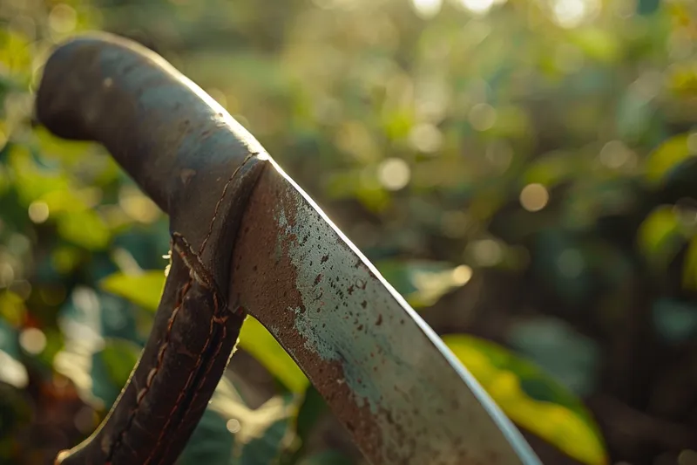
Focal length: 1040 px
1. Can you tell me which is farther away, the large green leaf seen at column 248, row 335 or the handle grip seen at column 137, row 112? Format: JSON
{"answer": "large green leaf"}
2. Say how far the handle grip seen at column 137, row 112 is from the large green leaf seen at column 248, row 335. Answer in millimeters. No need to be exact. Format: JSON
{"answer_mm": 197}
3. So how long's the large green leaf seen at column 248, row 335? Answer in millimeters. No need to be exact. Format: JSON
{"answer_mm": 140}
